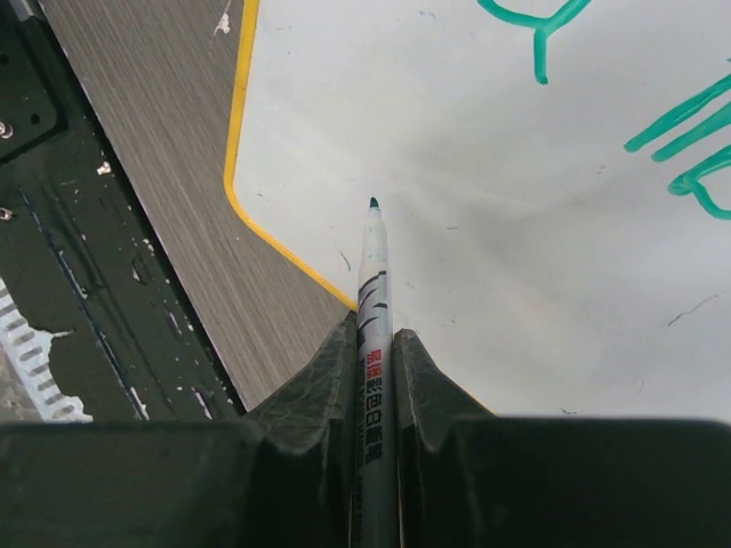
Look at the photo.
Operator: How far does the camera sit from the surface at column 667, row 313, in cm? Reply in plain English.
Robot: The z-distance from the camera to the surface at column 667, row 313 is 16.6 centimetres.
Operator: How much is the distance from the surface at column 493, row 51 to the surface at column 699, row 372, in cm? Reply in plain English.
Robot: distance from the surface at column 493, row 51 to the surface at column 699, row 372 is roughly 13.6 centimetres
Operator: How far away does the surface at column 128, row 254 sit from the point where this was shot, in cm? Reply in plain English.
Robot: In camera coordinates, the surface at column 128, row 254 has a depth of 32.3 centimetres.
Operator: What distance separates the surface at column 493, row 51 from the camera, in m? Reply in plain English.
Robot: The depth of the surface at column 493, row 51 is 0.143 metres.
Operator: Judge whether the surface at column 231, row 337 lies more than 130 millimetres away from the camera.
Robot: yes
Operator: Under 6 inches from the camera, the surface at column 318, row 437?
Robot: yes
